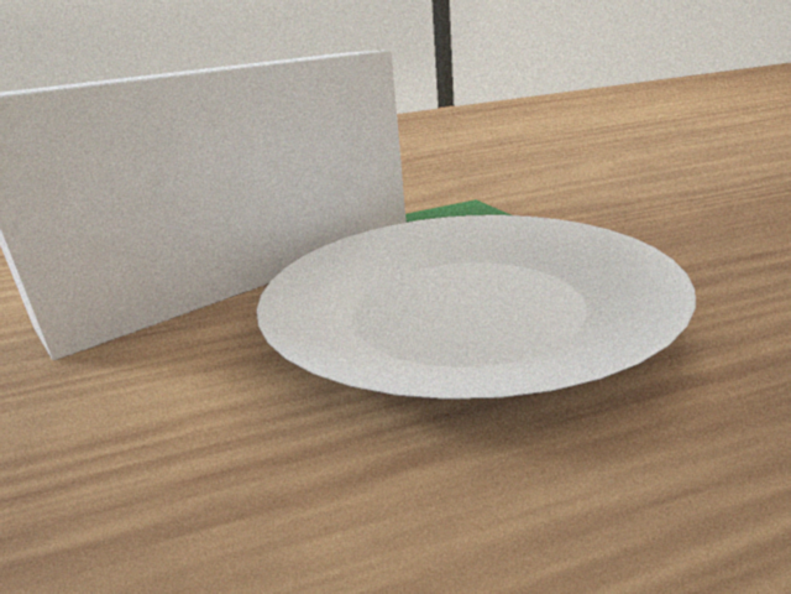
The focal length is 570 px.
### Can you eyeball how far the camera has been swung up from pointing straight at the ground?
65 degrees

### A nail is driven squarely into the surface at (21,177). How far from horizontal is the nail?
0 degrees

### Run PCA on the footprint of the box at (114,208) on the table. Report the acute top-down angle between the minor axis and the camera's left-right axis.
53 degrees

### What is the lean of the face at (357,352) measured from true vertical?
69 degrees

